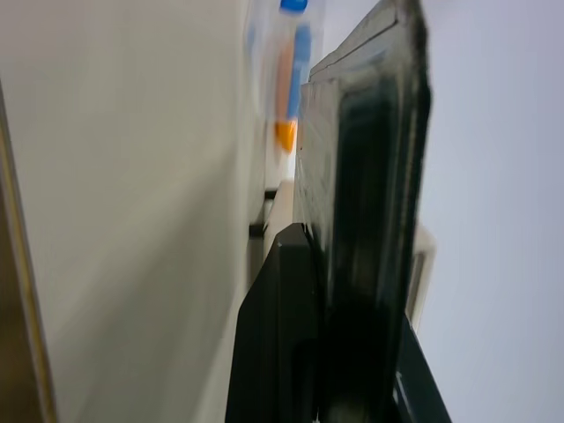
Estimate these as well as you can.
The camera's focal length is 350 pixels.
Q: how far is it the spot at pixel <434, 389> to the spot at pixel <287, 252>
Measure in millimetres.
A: It comes to 38 mm.
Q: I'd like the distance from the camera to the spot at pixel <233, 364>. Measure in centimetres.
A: Approximately 6.2 cm.
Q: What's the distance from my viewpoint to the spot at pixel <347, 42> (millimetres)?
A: Around 81 mm.
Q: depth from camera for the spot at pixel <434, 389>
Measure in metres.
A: Looks like 0.065 m.
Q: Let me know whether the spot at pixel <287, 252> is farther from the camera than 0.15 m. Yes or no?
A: no
